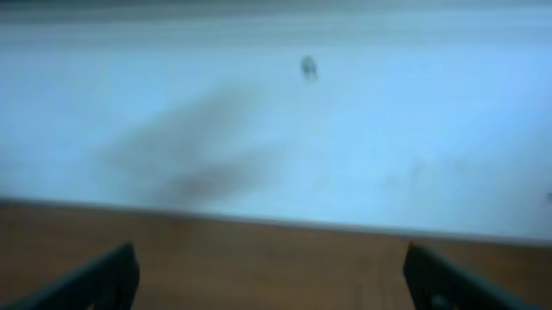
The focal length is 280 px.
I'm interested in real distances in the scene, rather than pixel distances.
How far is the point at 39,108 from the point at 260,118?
0.33 meters

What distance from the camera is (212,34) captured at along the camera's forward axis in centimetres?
28.0

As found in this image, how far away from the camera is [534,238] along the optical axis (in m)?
0.47

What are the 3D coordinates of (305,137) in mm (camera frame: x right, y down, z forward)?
(42, -22, 369)

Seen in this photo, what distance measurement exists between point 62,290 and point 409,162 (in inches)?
15.40

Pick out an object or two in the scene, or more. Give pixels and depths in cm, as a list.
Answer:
- pale wall (345, 129): 34.9 cm

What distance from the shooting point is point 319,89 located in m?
0.31

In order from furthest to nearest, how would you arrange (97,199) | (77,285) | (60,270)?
1. (97,199)
2. (60,270)
3. (77,285)

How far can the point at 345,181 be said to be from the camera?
42.8 centimetres

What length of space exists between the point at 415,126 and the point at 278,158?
0.18 m

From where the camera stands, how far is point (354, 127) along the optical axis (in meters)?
0.34

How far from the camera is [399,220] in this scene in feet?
1.60

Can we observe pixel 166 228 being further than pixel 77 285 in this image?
Yes

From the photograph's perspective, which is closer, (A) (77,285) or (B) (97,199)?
(A) (77,285)

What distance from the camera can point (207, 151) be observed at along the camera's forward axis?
41.9cm

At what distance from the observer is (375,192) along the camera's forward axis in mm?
438

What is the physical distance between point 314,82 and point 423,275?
0.820 ft

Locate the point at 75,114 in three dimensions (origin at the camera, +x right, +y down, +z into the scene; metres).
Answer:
(-0.285, -0.056, 0.399)
